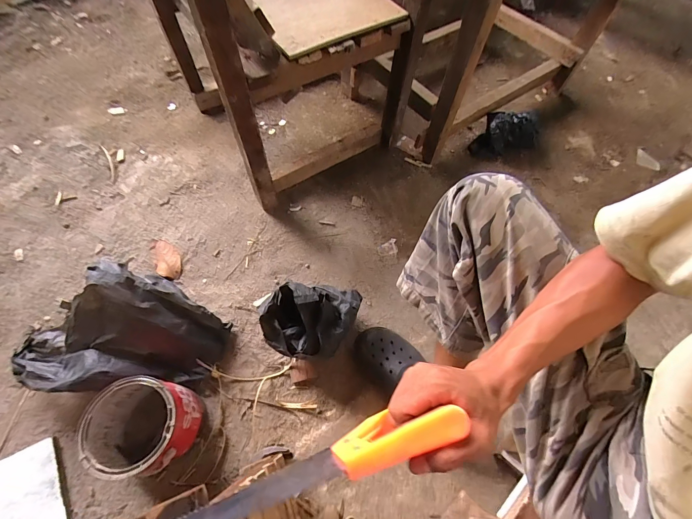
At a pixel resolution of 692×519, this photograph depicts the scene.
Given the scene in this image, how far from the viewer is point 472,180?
43.1 cm

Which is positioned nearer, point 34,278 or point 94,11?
point 34,278

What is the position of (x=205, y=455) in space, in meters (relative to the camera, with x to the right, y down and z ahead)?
(-0.286, 0.398, 0.659)

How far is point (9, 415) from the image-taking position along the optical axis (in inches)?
26.56

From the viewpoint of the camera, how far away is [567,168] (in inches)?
42.72

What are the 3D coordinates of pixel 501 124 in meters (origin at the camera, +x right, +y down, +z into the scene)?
(0.505, -0.439, 1.053)

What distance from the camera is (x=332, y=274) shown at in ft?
2.810

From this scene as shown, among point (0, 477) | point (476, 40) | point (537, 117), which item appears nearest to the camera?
point (0, 477)

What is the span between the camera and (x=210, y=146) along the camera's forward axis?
1.036 meters

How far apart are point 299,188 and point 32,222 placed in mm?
736

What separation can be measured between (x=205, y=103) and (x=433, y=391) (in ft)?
3.782

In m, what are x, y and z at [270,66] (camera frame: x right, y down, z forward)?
(-0.154, -0.394, 0.661)

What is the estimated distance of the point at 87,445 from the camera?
1.747 feet

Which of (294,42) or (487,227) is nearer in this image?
(487,227)

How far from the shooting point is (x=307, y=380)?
2.408ft

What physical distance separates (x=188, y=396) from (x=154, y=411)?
0.372 ft

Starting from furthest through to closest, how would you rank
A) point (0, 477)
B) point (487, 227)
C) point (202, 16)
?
1. point (0, 477)
2. point (202, 16)
3. point (487, 227)

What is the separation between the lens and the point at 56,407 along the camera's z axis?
26.93 inches

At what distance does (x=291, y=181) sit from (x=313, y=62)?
0.348m

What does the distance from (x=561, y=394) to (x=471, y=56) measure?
0.815 metres

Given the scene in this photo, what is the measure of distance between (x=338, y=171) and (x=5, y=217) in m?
0.930

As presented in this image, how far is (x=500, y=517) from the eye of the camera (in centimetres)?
47.5

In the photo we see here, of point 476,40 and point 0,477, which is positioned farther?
point 476,40
